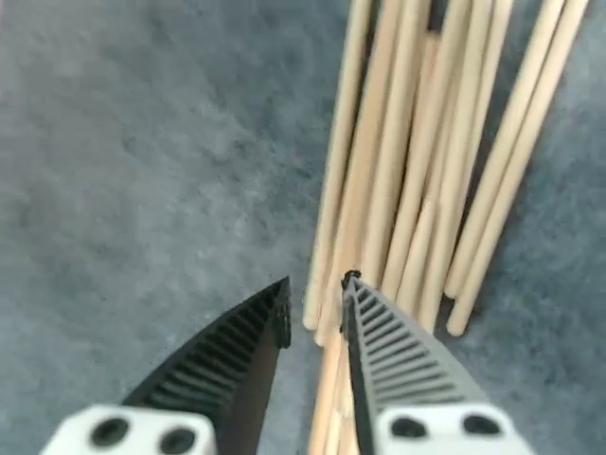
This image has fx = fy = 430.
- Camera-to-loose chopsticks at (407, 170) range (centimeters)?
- ~14.1 centimeters.
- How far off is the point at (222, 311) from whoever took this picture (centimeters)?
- ~16.0 centimeters.
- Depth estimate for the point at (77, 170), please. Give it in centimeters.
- ~16.1 centimeters.
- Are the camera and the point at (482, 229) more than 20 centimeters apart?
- No.
